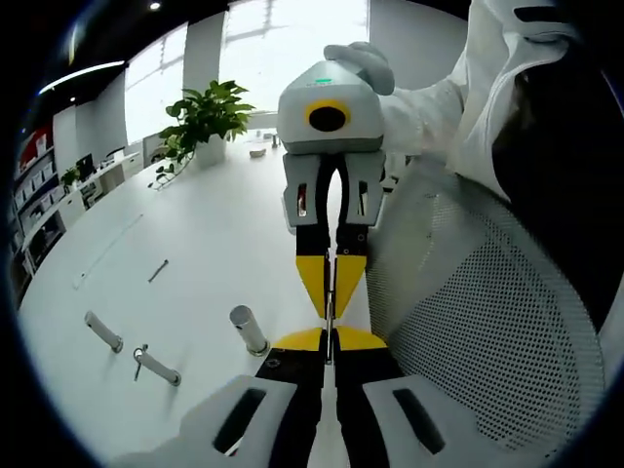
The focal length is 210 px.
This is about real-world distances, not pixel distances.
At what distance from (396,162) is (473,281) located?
6.100 ft

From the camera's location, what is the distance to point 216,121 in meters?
0.615

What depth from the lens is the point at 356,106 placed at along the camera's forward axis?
100mm

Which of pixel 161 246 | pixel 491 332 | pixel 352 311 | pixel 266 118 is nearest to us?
pixel 491 332

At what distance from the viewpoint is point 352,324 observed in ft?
0.717

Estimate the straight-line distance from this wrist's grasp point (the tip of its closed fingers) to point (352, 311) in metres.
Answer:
0.125

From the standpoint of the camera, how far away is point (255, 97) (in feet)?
6.354

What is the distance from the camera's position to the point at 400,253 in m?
0.268

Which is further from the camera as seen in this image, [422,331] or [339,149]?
[422,331]

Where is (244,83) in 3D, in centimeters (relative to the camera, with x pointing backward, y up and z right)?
(-182.3, 185.7, -97.9)

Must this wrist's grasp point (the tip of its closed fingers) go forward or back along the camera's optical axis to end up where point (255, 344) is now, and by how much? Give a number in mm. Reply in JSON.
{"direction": "forward", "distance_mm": 54}

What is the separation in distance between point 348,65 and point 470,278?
205 mm

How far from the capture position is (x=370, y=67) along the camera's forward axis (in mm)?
97

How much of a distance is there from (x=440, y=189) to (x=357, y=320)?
0.189 meters

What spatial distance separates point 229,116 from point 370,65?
2.638 ft

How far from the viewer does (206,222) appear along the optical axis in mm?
375

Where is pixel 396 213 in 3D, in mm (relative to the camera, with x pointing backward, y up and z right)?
(-288, 36, 103)

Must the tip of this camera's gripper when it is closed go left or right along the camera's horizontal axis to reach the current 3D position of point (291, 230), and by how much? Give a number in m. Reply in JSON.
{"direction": "left", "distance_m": 0.030}

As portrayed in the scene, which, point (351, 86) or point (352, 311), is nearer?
point (351, 86)

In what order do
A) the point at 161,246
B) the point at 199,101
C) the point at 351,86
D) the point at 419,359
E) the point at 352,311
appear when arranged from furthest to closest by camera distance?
the point at 199,101 → the point at 161,246 → the point at 352,311 → the point at 419,359 → the point at 351,86

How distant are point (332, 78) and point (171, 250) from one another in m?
0.372

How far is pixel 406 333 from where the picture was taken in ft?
0.682

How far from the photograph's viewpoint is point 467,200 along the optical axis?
0.187m

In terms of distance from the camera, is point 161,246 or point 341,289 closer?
point 341,289

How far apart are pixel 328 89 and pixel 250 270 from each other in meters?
0.252

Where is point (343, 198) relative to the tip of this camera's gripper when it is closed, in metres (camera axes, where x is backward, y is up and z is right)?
(-0.044, 0.089, 0.011)

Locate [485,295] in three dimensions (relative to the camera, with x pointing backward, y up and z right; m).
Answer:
(-0.140, -0.052, 0.144)
